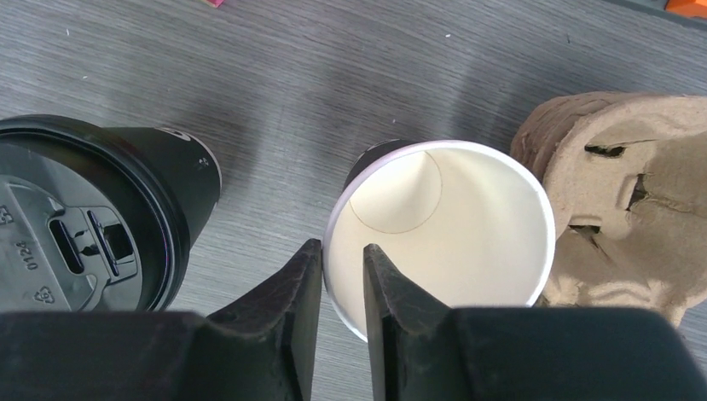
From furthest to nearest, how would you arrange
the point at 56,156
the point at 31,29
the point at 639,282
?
the point at 31,29 → the point at 639,282 → the point at 56,156

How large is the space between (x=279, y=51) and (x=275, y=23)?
1.5 cm

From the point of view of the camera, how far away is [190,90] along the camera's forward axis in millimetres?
219

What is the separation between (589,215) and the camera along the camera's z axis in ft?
0.69

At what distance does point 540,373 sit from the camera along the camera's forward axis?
31 mm

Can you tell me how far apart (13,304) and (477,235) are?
0.18 m

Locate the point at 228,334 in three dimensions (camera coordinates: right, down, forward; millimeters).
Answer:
(-14, 15, 41)

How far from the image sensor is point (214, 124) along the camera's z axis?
226 millimetres

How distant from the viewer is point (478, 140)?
0.780 ft

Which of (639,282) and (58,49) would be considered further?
(58,49)

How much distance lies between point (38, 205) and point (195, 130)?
0.12 meters

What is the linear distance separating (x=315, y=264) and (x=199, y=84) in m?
0.16

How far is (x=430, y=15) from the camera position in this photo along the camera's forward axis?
8.46 inches

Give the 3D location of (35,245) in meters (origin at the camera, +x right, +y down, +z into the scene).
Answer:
(-0.107, 0.015, 0.122)

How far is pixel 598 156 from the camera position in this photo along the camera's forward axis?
0.20m

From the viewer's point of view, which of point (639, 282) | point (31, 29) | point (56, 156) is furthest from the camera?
point (31, 29)

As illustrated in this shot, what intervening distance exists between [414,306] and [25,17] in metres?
0.26

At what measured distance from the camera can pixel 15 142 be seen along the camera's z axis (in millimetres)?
111

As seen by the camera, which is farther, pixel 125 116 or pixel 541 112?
pixel 125 116

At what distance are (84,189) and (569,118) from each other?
0.19m

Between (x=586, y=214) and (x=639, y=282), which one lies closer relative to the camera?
(x=639, y=282)

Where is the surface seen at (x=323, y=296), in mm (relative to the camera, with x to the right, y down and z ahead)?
(-22, 69, 266)

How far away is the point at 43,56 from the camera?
0.21 metres
